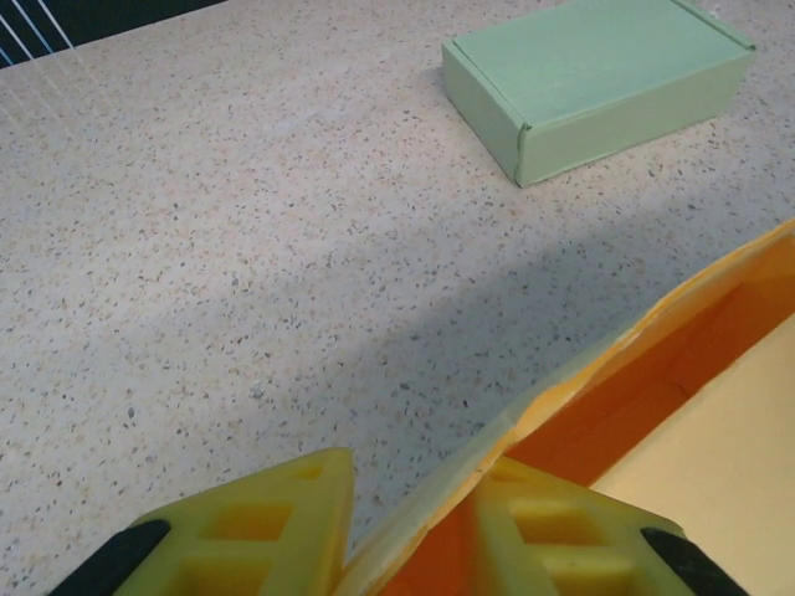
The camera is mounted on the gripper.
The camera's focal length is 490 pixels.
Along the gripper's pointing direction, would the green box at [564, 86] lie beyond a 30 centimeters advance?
no

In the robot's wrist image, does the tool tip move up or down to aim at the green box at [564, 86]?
up

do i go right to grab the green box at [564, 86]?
yes

